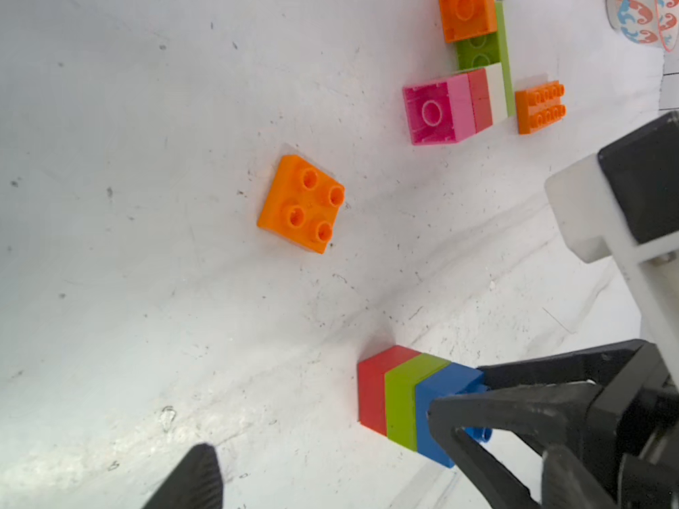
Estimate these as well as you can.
For the small orange brick at (542,111) to get to the long green brick at (420,367), it must be dragged across the image to the left.
Along the camera's depth axis, the small orange brick at (542,111) relative to the long green brick at (420,367) is farther.
Sliding the long green brick at (420,367) over to the small orange brick at (542,111) would move it in the image in this vertical direction: up.
